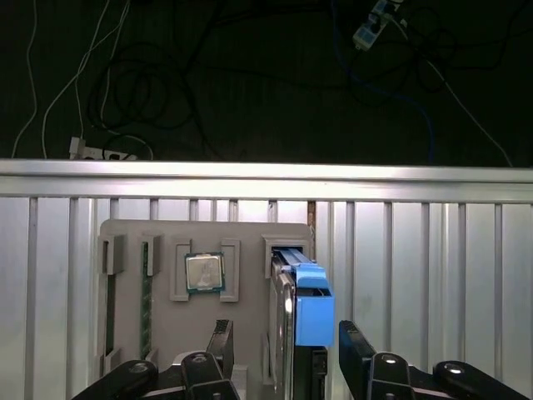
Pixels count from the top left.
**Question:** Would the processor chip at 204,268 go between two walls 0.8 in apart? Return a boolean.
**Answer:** False

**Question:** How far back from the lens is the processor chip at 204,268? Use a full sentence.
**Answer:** Looking through the camera, the processor chip at 204,268 is about 311 mm away.

